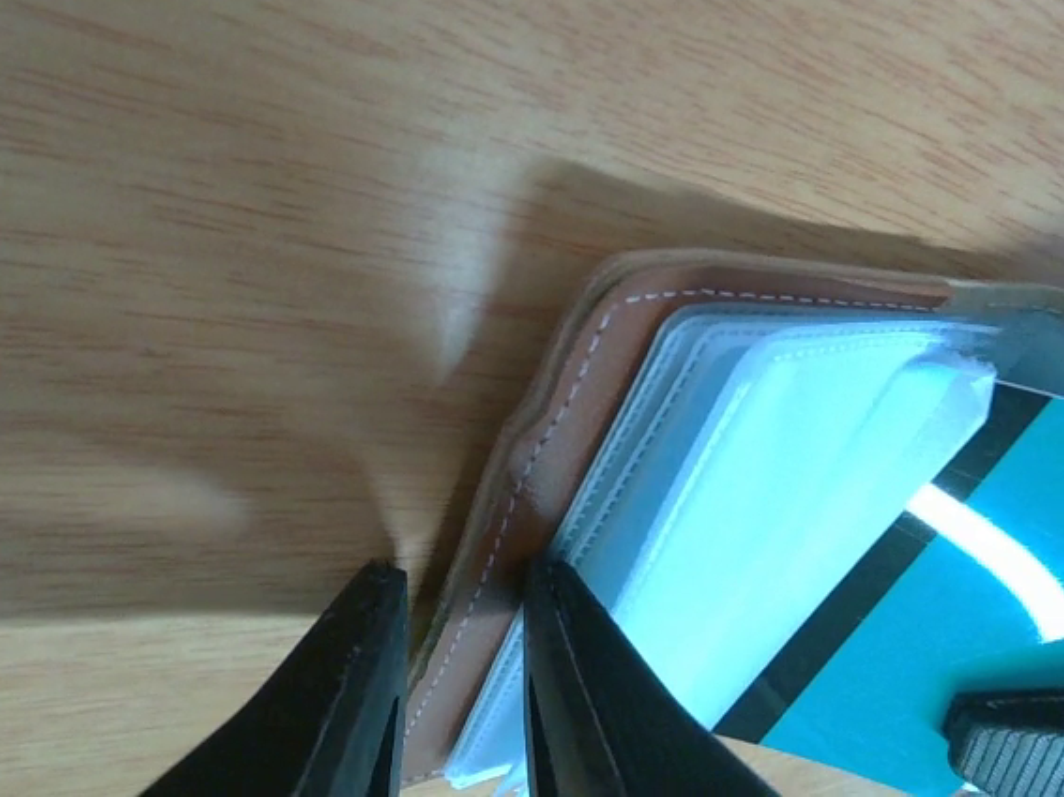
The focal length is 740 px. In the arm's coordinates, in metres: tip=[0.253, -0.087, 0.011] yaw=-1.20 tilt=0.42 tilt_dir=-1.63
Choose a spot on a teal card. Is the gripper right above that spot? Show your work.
Teal card: pixel (918, 647)
Where the gripper would land: (466, 601)
Gap right in the picture ≈ 0.074 m
Gap up in the picture ≈ -0.030 m
Picture right, in the arm's axes = (cos(yaw), sin(yaw)) = (cos(-1.20), sin(-1.20)) = (0.362, -0.932)
Picture up, in the arm's axes = (-sin(yaw), cos(yaw)) = (0.932, 0.362)
Move = gap right × picture right + gap up × picture up = 0.074 × (0.362, -0.932) + (-0.030) × (0.932, 0.362) = (-0.001, -0.080) m
Goal = tip + move = (0.253, -0.087) + (-0.001, -0.080) = (0.252, -0.167) m
Length of the move = √((-0.001)² + (-0.080)²) = 0.080 m
Lined up (within 0.02 m)? 0.080 ≥ 0.02, so no
